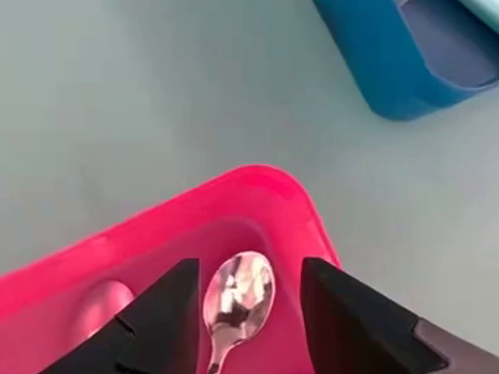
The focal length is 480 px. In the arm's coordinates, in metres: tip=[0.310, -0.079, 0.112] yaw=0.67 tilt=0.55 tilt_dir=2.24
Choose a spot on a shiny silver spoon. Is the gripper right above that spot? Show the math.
Shiny silver spoon: at (234, 301)
Spot straight below the gripper: (239, 298)
Offset right in the image ~ -0.003 m
Offset up in the image ~ 0.000 m
Image right, in the arm's axes = (cos(yaw), sin(yaw)) = (cos(0.67), sin(0.67)) = (0.784, 0.621)
Image up, in the arm's axes = (-sin(yaw), cos(yaw)) = (-0.621, 0.784)
Move = offset right * image right + offset up * image up = -0.003 * (0.784, 0.621) + 0.000 * (-0.621, 0.784) = (-0.002, -0.002) m
Goal = tip + move = (0.310, -0.079) + (-0.002, -0.002) = (0.308, -0.081) m
Distance to move = sqrt((-0.002)**2 + (-0.002)**2) = 0.003 m
Lined up (within 0.02 m)? 0.003 < 0.02, so yes
